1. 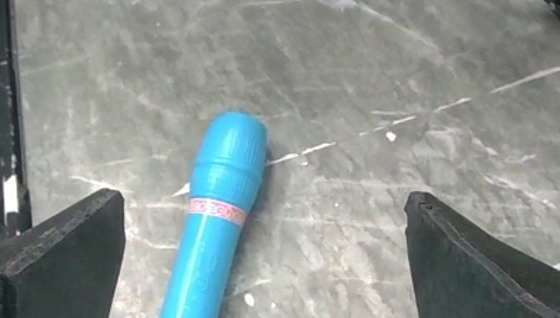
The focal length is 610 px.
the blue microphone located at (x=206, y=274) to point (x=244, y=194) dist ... 53 mm
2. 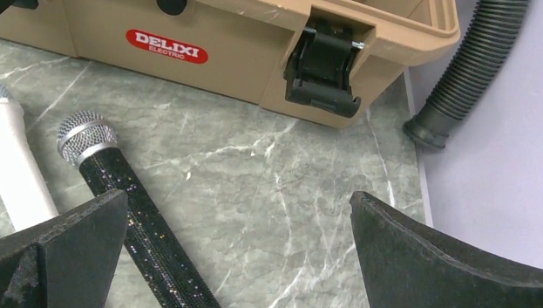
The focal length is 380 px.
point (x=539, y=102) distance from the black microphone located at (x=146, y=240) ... 369 mm
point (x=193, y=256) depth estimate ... 339 mm
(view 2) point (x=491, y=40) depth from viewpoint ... 388 mm
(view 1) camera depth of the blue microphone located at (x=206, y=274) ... 357 mm
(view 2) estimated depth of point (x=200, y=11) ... 302 mm
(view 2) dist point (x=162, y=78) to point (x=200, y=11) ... 124 mm
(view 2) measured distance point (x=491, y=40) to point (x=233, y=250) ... 329 mm
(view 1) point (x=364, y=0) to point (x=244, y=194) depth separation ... 88 mm
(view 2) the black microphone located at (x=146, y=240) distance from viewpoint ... 303 mm
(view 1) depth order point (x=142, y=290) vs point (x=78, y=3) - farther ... Point (x=78, y=3)
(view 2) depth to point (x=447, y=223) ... 446 mm
